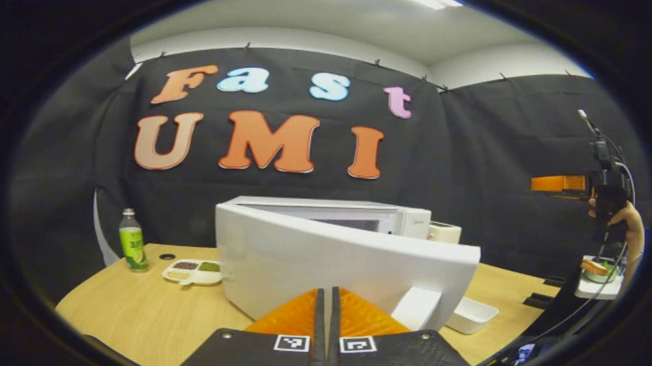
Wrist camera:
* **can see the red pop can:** 0
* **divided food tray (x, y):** x=192, y=271
